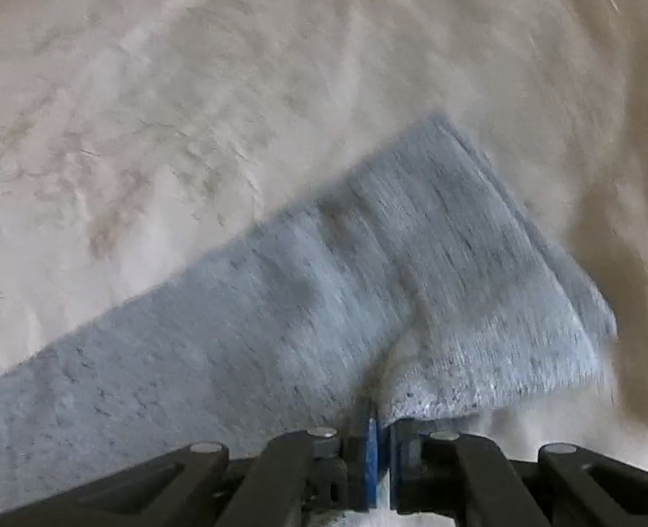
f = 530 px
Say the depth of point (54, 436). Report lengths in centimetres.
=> 23.7 centimetres
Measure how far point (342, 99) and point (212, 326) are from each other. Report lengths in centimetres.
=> 13.3 centimetres
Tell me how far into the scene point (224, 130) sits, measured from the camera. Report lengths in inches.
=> 11.8 inches
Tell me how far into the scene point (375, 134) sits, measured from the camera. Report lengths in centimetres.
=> 25.6 centimetres
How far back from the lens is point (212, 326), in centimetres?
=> 24.0 centimetres
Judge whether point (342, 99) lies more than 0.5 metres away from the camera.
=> no
